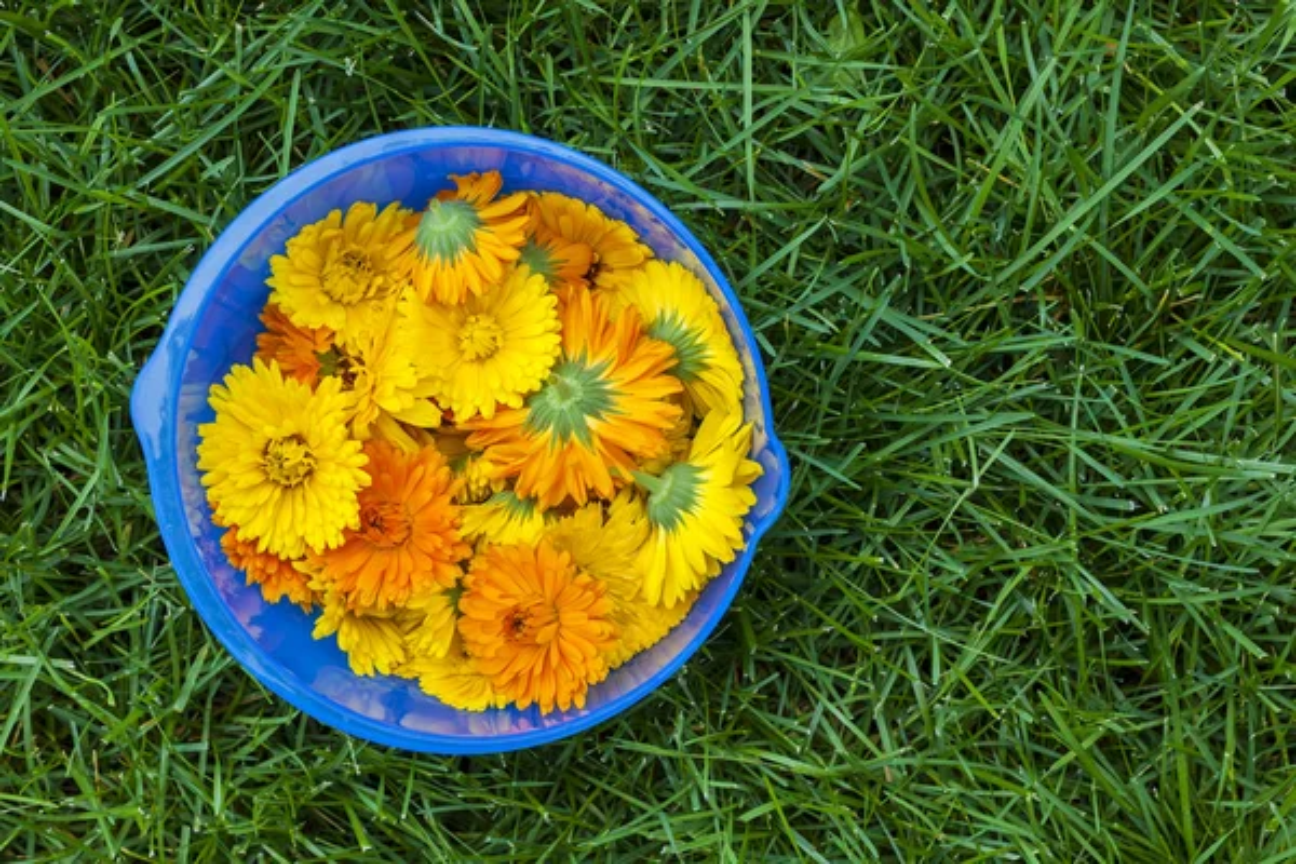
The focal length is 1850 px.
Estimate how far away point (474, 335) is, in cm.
59.4
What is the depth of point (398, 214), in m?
0.608
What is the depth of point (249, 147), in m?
0.661
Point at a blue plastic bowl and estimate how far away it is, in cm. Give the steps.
Location: (227, 342)
Edges: (396, 135), (396, 744)
Apparent span = 744 - 135 = 609 px
Real span ≈ 19.8 cm
Depth = focal length × real span / apparent span = 1850 × 19.8 / 609 = 60.1 cm
